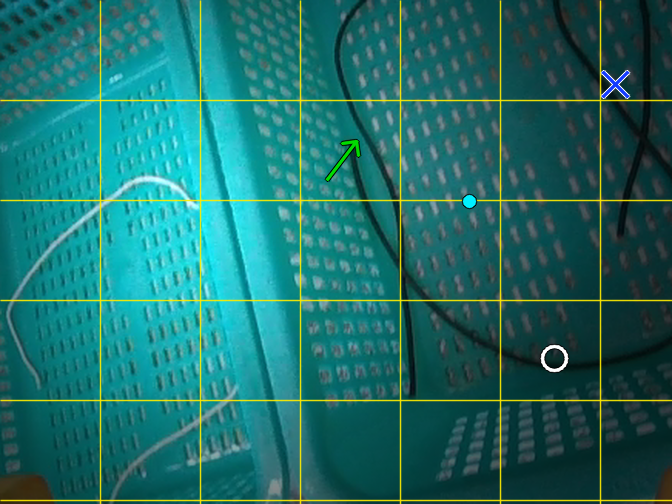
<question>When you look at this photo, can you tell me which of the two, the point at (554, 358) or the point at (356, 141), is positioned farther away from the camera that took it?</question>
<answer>The point at (356, 141) is deeper.</answer>
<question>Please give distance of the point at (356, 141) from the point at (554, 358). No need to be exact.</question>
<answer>Looks like 0.16 m.</answer>
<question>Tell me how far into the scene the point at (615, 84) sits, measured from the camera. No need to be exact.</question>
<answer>Depth: 0.31 m.</answer>
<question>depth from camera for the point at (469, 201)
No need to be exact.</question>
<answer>I'd say 0.33 m.</answer>
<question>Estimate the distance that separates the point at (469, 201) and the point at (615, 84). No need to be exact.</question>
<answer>About 0.10 m apart.</answer>
